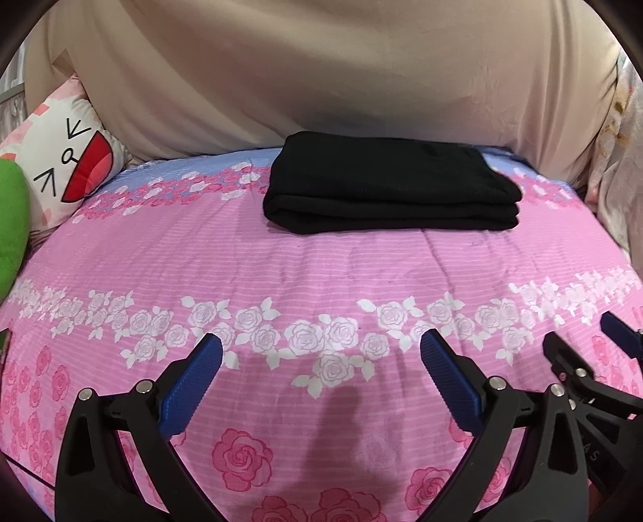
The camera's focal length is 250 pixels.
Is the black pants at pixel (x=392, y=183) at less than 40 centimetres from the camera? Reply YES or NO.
YES
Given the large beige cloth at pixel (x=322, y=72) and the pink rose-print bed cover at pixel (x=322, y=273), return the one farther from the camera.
large beige cloth
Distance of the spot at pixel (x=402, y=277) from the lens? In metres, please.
0.200
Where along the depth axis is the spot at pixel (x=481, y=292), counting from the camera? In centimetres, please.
18.0
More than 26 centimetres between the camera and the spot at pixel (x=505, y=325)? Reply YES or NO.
NO
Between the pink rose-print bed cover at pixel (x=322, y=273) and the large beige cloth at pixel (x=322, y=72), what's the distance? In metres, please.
0.313
